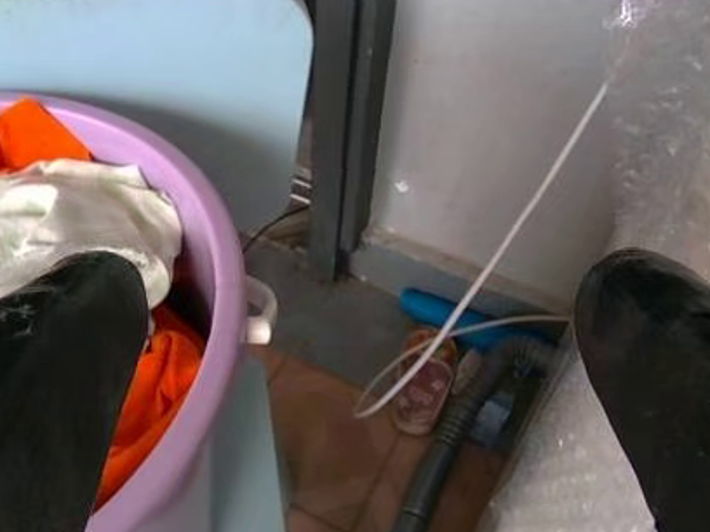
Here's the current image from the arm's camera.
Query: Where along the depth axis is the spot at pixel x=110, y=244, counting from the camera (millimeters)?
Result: About 340mm.
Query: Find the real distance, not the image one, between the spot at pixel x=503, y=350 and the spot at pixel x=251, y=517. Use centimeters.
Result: About 49.9cm.
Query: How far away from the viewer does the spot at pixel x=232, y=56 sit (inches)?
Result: About 16.7in.
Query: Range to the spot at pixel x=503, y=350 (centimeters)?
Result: About 93.7cm.
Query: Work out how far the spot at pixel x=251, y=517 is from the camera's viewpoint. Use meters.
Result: About 0.525m.
